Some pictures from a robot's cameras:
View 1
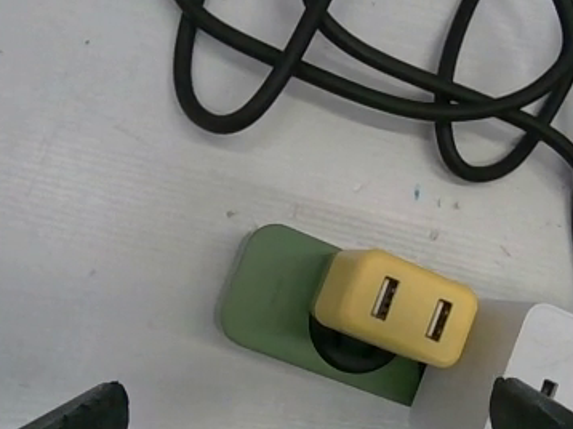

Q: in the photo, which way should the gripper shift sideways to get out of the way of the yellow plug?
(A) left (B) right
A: (A) left
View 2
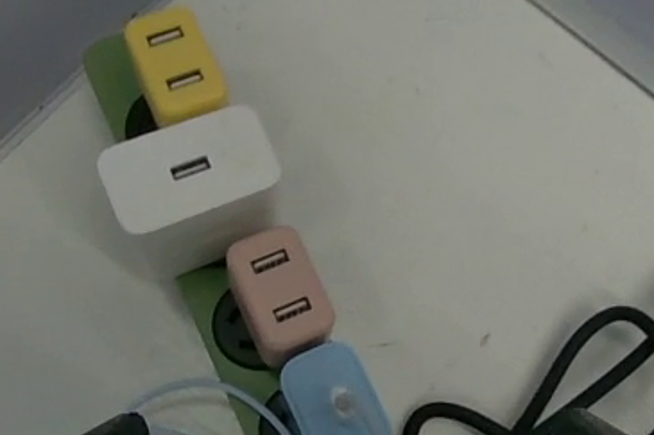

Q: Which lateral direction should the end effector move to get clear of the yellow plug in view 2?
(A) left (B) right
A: (B) right
